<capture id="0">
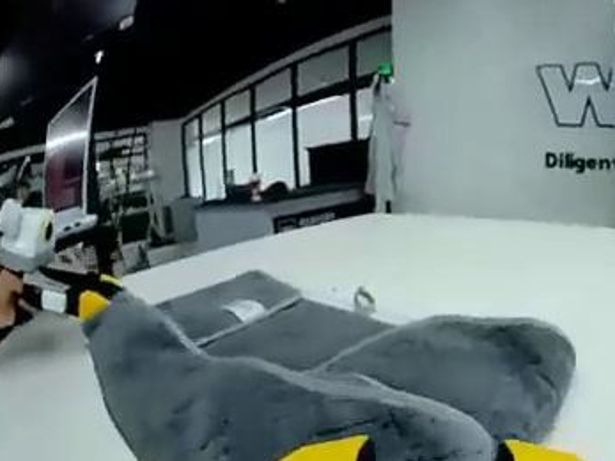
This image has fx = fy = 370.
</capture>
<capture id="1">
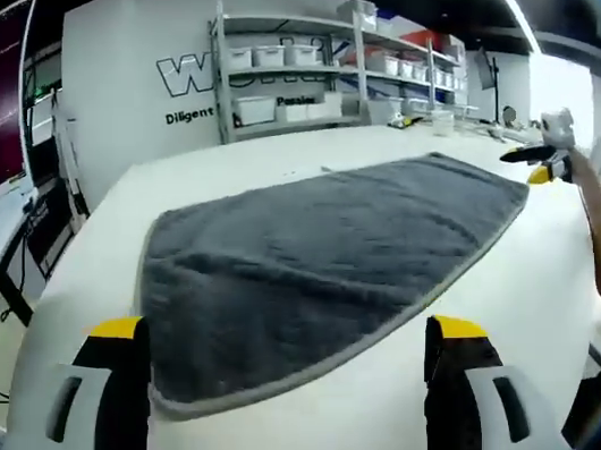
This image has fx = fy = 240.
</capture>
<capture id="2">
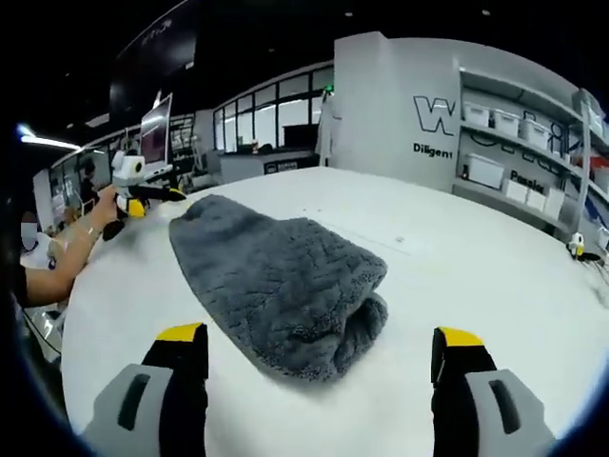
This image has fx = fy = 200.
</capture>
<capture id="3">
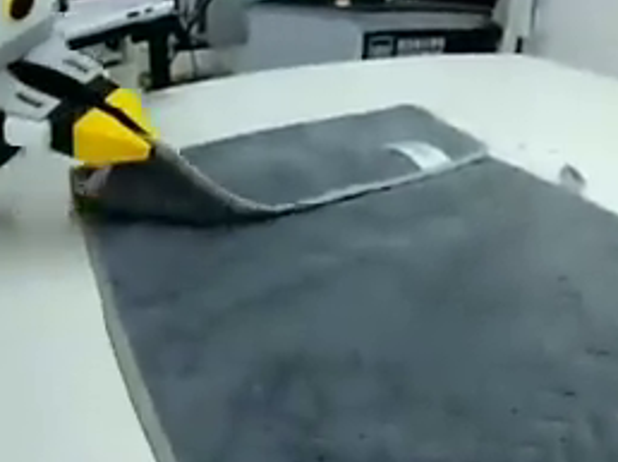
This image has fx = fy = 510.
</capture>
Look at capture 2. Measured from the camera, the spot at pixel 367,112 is 7.3 ft away.
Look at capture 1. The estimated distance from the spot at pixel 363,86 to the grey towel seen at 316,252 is 8.7 ft.
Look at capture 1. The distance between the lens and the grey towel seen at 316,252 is 0.8 ft.
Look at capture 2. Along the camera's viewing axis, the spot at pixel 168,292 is 0.7 ft out.
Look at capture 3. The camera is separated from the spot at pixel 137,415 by 0.6 ft.
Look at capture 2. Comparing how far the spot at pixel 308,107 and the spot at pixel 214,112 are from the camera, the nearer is the spot at pixel 308,107.
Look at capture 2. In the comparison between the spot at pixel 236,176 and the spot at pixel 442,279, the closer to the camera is the spot at pixel 442,279.
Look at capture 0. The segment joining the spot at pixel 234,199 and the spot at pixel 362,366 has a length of 8.4 ft.
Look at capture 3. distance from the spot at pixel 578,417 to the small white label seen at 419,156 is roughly 0.9 ft
